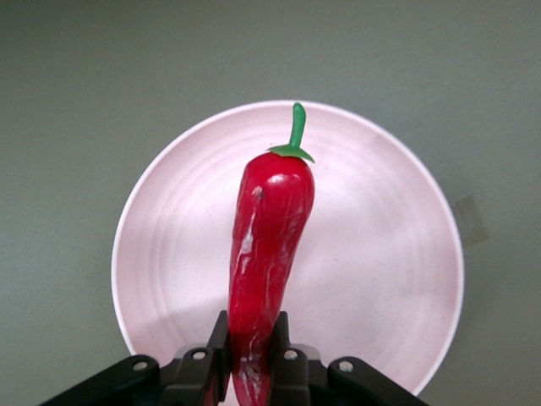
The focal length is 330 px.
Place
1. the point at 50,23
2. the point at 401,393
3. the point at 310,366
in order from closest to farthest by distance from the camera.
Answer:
the point at 401,393 < the point at 310,366 < the point at 50,23

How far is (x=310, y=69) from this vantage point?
0.670ft

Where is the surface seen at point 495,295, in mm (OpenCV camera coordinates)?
(137, 55, 200)

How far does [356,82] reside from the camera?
20.3 cm

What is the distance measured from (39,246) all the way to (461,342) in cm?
28.1

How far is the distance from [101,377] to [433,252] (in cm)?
17.1

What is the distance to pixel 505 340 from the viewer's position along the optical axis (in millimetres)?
201

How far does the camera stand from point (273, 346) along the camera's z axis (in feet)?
0.423

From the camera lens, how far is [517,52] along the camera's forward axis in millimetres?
196

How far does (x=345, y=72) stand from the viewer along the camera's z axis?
203 millimetres

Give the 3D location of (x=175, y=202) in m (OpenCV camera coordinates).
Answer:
(-0.059, -0.002, 0.199)

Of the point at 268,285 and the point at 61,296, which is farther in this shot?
the point at 61,296

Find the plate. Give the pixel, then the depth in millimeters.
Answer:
[380, 255], 198 millimeters

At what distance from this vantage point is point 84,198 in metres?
0.215

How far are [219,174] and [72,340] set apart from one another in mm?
151

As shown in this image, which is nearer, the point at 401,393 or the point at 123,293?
the point at 401,393

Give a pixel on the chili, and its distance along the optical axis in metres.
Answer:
(268, 255), 0.125 metres

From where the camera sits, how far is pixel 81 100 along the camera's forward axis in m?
0.214

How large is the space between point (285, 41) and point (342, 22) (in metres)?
0.037
